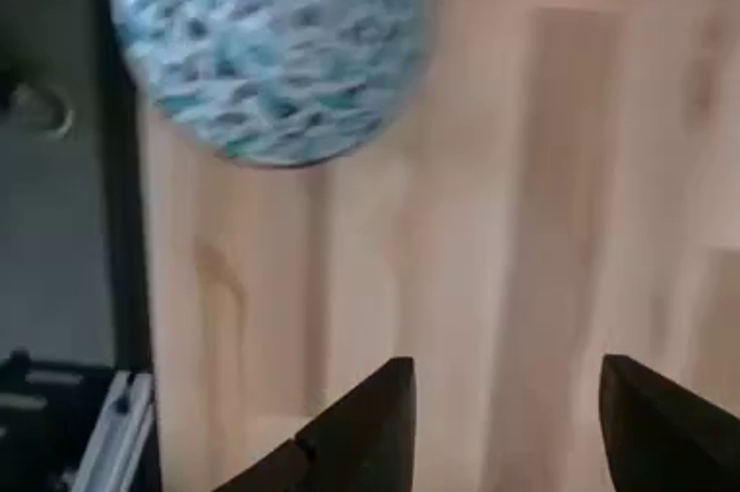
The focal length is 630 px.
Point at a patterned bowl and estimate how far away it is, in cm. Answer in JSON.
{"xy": [274, 12], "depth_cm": 23.5}
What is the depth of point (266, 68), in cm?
24.1
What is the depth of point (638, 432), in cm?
8.8
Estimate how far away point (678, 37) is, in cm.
28.1
